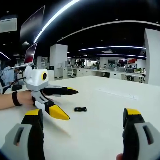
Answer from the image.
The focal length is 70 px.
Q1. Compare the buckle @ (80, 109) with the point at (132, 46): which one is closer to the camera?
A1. The buckle @ (80, 109)

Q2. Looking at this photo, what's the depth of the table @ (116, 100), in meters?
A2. 0.302 meters

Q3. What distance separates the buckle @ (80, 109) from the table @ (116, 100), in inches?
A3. 7.6 inches

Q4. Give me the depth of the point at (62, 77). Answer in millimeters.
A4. 4716 millimeters

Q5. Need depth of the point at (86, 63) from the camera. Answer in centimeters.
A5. 502.4 centimeters

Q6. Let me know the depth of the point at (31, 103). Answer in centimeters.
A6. 20.6 centimeters

